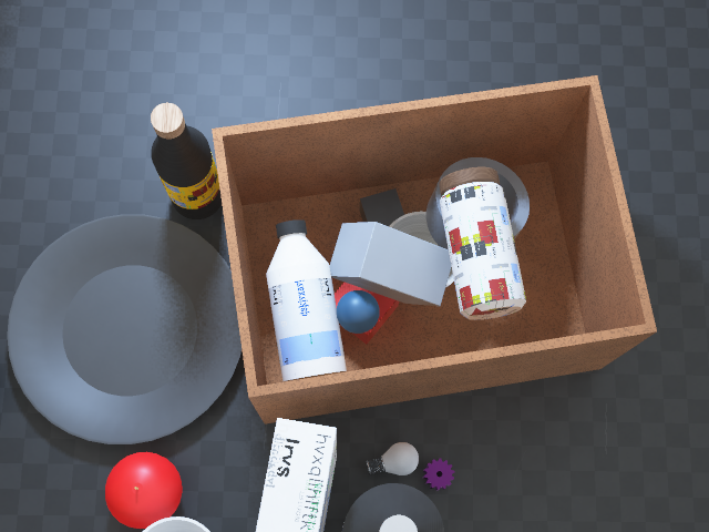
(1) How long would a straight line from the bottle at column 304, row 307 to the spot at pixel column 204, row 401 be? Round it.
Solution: approx. 20 cm
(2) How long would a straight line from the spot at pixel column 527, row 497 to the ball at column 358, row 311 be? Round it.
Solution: approx. 30 cm
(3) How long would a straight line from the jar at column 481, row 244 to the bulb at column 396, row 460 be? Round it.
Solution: approx. 27 cm
